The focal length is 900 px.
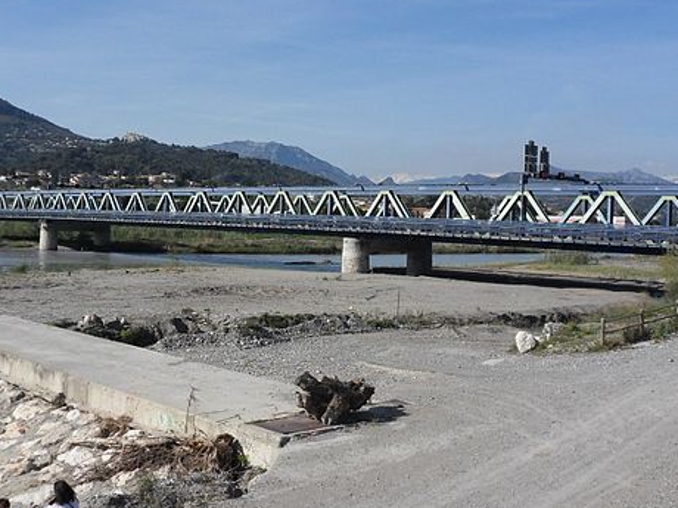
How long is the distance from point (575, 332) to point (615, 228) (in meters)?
23.1

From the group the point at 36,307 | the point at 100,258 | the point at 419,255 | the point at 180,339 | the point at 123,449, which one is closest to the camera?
the point at 123,449

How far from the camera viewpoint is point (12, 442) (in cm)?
1378

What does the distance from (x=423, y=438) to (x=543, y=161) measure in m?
48.9

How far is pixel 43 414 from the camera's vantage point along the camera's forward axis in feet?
48.7

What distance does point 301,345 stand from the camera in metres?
22.1

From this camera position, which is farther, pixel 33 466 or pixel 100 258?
pixel 100 258

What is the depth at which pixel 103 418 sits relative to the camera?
44.9 feet

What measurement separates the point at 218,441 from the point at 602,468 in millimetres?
4413

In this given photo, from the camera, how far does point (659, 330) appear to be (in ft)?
70.7

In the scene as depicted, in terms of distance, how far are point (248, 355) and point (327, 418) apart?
27.7 feet

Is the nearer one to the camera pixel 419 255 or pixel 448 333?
pixel 448 333

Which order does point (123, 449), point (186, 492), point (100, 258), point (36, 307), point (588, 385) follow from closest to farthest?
1. point (186, 492)
2. point (123, 449)
3. point (588, 385)
4. point (36, 307)
5. point (100, 258)

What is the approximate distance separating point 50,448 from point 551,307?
28.5 metres

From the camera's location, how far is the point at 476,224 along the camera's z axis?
5224 centimetres

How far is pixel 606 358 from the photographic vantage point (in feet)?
59.2

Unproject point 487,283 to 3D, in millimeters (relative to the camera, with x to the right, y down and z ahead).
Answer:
(8426, 1662, 51463)

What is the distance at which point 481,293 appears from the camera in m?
44.2

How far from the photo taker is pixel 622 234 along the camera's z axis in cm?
4360

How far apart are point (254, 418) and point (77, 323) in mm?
16615

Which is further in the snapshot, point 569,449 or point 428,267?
point 428,267

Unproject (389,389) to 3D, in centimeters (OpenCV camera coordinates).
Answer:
(83, 221, 1478)

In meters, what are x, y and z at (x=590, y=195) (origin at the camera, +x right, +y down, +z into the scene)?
(14.31, -3.38, 51.42)
